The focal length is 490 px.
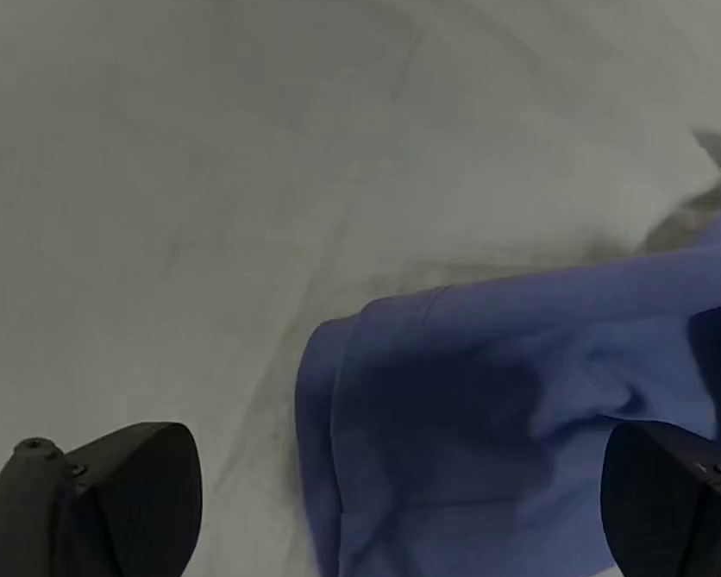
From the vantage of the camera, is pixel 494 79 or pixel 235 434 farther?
pixel 494 79

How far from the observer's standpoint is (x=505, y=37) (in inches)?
8.11

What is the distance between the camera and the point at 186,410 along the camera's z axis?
142mm

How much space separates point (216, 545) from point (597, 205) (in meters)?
0.17

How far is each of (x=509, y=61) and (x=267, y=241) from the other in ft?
0.45

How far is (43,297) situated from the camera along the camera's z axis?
153 millimetres

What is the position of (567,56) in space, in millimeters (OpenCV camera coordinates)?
(100, -110, 203)

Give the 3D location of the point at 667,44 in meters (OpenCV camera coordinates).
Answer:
(0.172, -0.131, 0.213)

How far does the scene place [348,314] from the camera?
155mm

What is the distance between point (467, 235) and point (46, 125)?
186 mm

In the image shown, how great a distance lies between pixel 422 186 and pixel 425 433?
0.09 metres

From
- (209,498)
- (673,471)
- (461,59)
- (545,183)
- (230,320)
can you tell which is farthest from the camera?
(461,59)

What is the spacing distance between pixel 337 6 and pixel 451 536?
228 millimetres

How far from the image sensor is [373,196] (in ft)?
0.56

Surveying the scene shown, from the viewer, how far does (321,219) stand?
0.550ft

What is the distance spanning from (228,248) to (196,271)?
0.01 meters

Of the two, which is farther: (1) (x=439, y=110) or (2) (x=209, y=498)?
(1) (x=439, y=110)

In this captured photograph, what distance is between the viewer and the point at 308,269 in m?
0.16

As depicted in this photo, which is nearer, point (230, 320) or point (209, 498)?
point (209, 498)

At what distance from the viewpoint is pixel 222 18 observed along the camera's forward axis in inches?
8.16

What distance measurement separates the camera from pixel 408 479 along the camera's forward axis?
0.14 m

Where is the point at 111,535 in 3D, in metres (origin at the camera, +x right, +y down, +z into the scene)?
(-0.043, 0.044, 0.072)

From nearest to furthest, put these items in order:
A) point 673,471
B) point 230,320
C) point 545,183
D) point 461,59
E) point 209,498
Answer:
point 673,471 < point 209,498 < point 230,320 < point 545,183 < point 461,59
